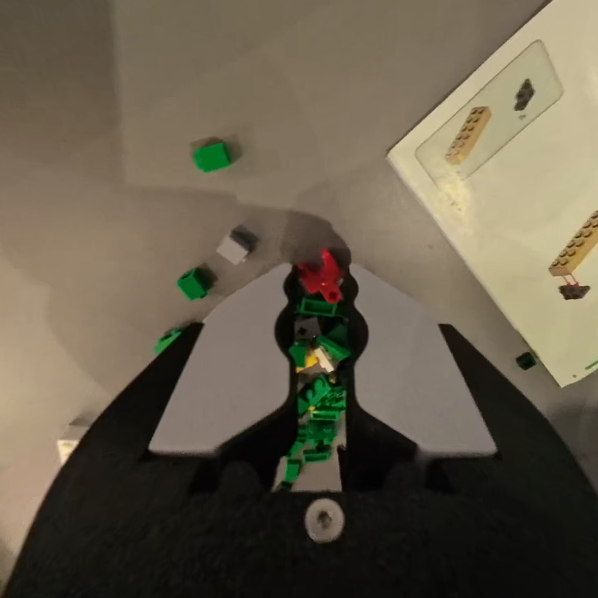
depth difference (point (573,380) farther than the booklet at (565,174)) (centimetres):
6
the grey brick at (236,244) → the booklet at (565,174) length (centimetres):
14
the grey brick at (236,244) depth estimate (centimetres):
13
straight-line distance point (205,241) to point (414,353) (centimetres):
10
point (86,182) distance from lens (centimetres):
13
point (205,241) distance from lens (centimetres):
14
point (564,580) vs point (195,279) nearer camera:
point (564,580)
